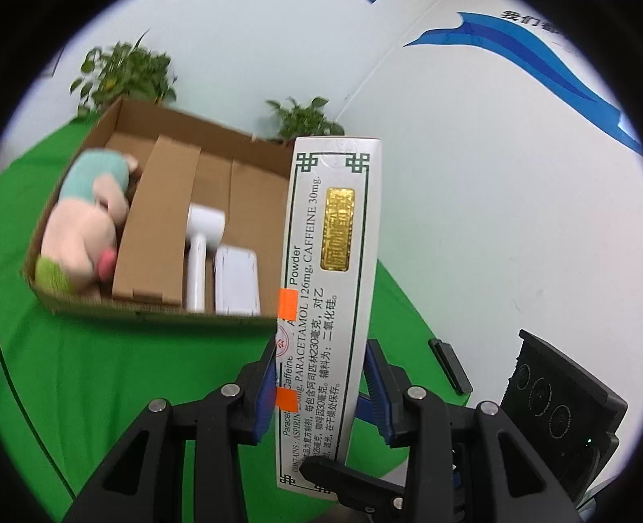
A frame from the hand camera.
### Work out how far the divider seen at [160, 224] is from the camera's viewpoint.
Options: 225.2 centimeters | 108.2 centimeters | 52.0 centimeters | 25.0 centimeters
25.0 centimeters

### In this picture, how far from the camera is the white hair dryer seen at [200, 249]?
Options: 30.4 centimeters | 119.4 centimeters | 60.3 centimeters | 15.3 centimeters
30.4 centimeters

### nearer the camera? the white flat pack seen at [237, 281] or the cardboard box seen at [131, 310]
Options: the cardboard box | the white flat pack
the cardboard box

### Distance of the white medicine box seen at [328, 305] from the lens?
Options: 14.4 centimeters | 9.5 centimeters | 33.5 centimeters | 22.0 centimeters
9.5 centimeters

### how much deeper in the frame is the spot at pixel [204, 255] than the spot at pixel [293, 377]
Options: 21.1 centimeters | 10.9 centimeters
21.1 centimeters

